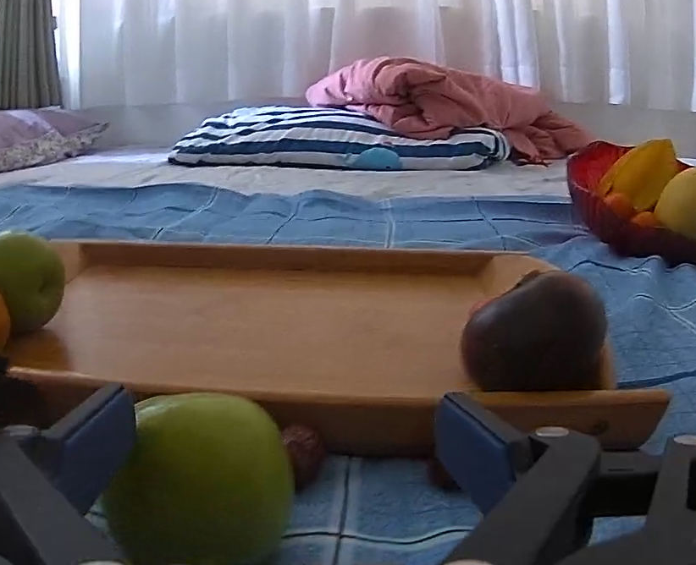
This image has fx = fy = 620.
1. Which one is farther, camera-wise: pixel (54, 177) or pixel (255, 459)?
pixel (54, 177)
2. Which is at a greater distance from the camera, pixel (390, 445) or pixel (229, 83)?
pixel (229, 83)
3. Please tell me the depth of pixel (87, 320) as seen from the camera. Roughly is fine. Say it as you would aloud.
thirty-six centimetres
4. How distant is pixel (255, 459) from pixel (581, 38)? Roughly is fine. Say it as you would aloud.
one hundred eighty-five centimetres
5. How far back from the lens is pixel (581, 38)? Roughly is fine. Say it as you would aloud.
one hundred sixty-nine centimetres
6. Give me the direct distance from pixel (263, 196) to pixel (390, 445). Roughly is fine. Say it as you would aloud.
fifty-eight centimetres
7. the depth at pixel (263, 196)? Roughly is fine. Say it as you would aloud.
seventy-eight centimetres
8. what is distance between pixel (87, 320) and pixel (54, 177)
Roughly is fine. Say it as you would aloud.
ninety-seven centimetres
